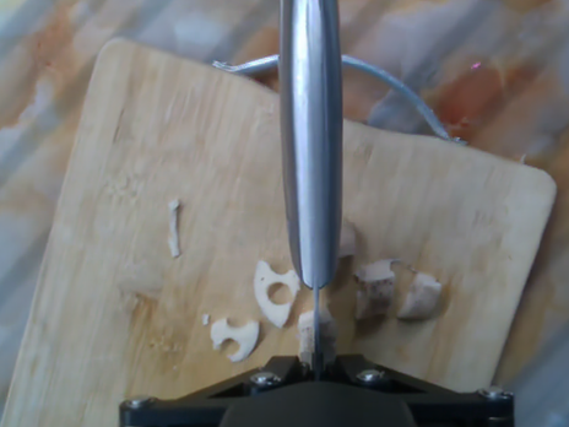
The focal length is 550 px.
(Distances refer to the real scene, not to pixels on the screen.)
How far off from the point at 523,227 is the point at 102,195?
20.9cm

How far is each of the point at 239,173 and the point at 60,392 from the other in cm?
14.1

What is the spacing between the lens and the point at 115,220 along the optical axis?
276 millimetres

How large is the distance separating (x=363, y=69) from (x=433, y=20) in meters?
0.044

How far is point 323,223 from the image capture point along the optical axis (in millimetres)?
158

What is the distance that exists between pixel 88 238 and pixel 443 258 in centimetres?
17.5

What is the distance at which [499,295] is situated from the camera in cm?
27.9

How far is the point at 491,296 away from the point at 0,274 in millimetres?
252

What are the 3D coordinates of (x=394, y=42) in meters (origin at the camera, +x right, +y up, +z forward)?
(0.056, 0.088, 0.281)

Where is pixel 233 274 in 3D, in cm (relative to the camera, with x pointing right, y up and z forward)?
(-2.5, -3.0, 27.9)

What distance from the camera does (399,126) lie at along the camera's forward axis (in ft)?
0.937

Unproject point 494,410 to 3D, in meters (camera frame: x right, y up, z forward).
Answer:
(0.045, -0.042, 0.116)

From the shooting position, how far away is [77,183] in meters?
0.274

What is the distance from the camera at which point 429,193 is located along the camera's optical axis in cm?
27.4

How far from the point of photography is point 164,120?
0.886 ft

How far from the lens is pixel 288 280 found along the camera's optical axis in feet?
0.907

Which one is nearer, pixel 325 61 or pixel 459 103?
pixel 325 61

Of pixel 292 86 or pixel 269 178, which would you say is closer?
pixel 292 86

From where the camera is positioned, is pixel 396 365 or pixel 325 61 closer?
pixel 325 61

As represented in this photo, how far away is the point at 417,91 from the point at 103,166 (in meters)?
0.161

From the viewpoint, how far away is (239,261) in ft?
0.912
